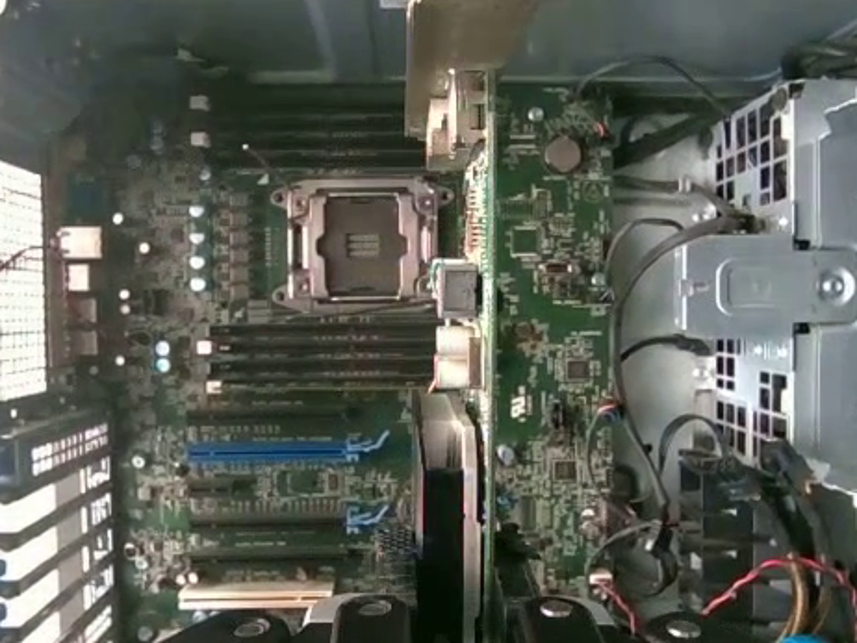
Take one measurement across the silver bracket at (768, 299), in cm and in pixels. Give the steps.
Real span ≈ 4.8 cm
Endpoints: (768, 236), (768, 338)
Span in the image = 338 - 236 = 102 px
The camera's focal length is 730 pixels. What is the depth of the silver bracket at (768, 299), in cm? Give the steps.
Depth = focal length × real span / span in the image = 730 × 4.8 / 102 = 34.4 cm
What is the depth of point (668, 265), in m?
0.430
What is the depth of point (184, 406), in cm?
41.6
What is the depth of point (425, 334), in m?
0.414
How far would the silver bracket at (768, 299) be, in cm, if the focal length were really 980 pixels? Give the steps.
Depth = focal length × real span / span in the image = 980 × 4.8 / 102 = 46.1 cm
